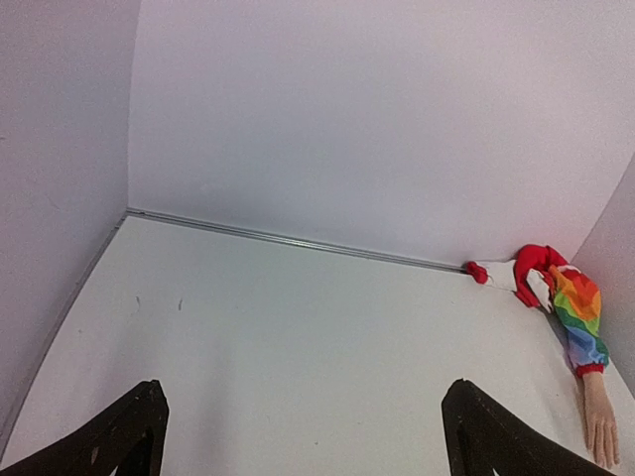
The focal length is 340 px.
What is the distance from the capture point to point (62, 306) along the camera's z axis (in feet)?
1.232

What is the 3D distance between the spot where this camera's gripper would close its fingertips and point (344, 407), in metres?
0.332

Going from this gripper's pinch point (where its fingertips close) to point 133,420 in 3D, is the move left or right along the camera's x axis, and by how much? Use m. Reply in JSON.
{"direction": "left", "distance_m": 0.048}

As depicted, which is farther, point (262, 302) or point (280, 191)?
point (280, 191)

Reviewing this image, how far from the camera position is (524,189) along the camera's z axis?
2.121 ft

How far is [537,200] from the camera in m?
0.664

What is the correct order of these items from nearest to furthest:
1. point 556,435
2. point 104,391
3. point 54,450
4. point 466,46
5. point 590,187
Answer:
point 54,450
point 104,391
point 556,435
point 466,46
point 590,187

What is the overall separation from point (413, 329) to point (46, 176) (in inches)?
22.50

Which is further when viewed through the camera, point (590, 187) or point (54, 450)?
point (590, 187)

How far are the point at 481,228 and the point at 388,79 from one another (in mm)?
401

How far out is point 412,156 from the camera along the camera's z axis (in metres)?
0.594

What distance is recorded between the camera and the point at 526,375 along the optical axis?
1.570ft

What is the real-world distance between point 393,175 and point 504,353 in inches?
15.53

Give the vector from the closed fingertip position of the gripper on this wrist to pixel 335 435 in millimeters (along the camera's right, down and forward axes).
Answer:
(31, 185, 249)

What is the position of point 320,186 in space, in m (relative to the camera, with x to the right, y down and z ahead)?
(0.022, -0.083, 0.621)

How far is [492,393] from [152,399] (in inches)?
20.73

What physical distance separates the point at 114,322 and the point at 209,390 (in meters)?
0.159

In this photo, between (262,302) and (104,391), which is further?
(262,302)

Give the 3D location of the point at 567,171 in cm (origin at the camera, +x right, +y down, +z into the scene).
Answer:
(60.3, -14.2, 62.2)

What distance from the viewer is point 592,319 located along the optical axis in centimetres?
57.0

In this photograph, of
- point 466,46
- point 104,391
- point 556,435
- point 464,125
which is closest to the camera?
point 104,391

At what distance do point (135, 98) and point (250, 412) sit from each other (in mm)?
520

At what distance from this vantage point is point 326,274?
58.9 centimetres

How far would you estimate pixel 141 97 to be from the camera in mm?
503

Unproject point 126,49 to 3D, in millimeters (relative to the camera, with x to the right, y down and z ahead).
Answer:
(-290, -291, 430)

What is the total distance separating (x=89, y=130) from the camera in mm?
395

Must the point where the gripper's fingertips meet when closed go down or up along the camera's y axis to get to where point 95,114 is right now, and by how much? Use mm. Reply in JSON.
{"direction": "up", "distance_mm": 220}
